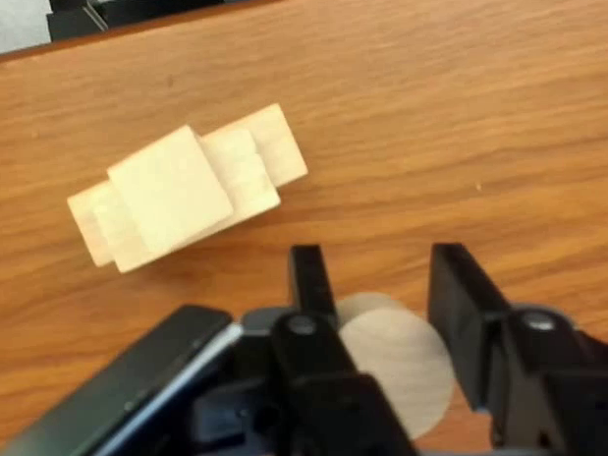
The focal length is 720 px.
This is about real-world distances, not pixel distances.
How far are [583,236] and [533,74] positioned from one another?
80mm

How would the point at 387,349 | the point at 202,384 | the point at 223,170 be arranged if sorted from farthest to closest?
1. the point at 223,170
2. the point at 387,349
3. the point at 202,384

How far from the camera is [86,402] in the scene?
0.10 meters

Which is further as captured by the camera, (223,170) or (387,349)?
(223,170)

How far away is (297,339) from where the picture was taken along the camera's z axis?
119 mm

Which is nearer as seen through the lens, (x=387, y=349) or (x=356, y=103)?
(x=387, y=349)

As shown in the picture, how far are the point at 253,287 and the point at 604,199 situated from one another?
171 millimetres

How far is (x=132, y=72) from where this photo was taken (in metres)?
0.33

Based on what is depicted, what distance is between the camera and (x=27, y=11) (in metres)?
1.07

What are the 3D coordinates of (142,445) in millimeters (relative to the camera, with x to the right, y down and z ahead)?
(-23, 31, 101)

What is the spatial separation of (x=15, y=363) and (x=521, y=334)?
282 mm

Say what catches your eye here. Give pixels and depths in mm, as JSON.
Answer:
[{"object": "cylindrical block", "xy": [402, 361], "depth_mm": 157}]

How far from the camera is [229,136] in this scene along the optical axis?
24.3cm

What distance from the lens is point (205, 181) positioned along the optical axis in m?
0.22

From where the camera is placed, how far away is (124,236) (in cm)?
24.2

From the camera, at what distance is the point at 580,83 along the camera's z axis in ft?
1.12

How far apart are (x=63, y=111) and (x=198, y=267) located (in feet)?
0.32

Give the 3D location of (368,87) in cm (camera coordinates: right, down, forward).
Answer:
(3.0, -6.6, 33.8)
